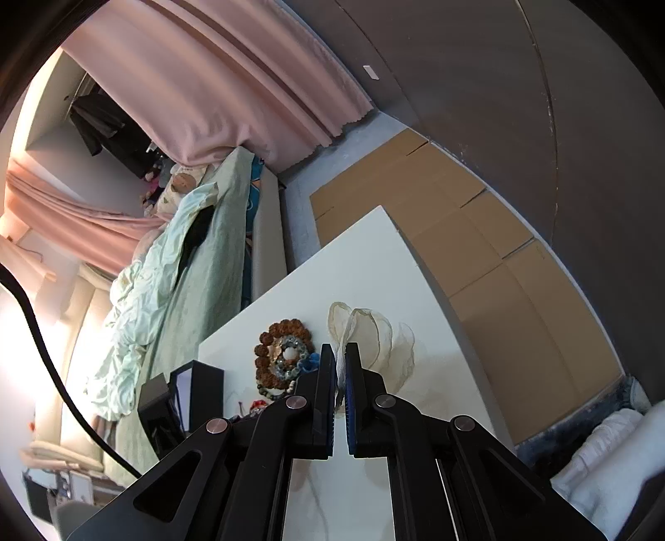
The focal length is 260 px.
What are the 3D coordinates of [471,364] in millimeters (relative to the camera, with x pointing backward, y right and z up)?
(-183, 111, -64)

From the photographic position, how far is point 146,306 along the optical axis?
0.77 m

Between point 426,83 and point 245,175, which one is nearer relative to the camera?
point 426,83

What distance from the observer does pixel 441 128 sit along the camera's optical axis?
0.75 meters

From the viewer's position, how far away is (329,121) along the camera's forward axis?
1338 mm

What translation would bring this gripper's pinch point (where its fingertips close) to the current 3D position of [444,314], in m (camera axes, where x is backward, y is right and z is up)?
(-0.077, 0.092, 0.013)

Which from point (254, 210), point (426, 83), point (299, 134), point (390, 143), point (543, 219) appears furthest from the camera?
point (299, 134)

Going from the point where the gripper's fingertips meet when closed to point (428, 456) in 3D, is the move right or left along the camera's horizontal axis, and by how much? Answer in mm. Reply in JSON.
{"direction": "right", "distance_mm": 22}

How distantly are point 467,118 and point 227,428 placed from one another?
0.79m

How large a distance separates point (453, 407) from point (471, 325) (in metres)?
0.48

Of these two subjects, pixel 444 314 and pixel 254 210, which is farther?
pixel 254 210

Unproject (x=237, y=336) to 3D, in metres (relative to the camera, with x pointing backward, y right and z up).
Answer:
(-0.388, -0.160, -0.081)

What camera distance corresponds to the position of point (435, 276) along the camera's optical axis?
70.2 centimetres

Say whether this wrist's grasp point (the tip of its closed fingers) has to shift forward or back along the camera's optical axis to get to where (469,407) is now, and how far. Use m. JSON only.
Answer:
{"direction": "forward", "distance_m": 0.026}

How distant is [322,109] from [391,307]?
149.2 cm

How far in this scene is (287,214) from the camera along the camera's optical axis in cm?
142.3

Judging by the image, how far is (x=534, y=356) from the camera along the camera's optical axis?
17.26 inches

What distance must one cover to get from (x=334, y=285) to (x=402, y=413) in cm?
23.8

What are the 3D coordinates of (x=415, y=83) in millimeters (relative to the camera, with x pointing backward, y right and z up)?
(-637, 266, 686)

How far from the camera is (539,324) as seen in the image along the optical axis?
45.9 cm

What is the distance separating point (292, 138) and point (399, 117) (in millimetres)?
672

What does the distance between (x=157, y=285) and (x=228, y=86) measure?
113.4cm

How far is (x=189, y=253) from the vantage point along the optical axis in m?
0.78

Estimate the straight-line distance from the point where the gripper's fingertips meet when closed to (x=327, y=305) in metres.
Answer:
0.17

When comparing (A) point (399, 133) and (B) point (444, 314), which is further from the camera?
(A) point (399, 133)

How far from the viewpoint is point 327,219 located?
116.1cm

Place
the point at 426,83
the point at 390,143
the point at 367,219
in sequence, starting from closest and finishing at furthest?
the point at 367,219, the point at 426,83, the point at 390,143
